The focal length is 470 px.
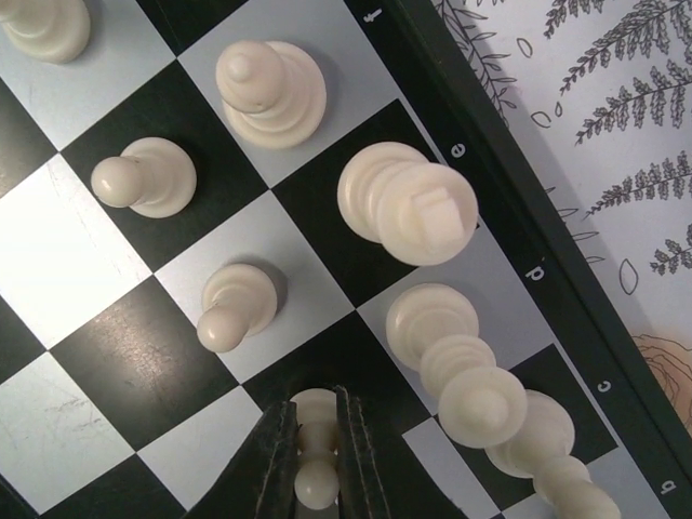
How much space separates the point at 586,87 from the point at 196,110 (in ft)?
0.290

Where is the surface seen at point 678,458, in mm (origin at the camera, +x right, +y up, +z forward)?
(78, -47, 112)

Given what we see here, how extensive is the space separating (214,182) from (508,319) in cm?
7.0

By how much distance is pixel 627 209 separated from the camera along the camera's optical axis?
0.384ft

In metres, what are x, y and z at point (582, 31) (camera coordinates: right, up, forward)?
(0.053, 0.052, 0.108)

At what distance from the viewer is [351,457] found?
0.071 meters

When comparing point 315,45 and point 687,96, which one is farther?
point 687,96

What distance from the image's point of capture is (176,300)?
0.099 metres

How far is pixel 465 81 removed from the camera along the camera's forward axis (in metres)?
0.094

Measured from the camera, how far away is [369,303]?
0.332 feet

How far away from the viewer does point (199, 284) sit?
9.9cm

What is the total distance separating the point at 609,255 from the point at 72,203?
0.414ft

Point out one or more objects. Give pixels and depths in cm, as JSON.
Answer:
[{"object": "cream pawn", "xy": [316, 481], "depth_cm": 8.4}, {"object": "board", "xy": [51, 249], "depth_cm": 9.6}]

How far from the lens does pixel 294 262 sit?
0.324 feet

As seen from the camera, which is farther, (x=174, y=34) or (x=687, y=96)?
(x=687, y=96)

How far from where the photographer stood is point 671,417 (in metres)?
0.111

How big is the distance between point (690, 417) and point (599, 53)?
9.8 centimetres
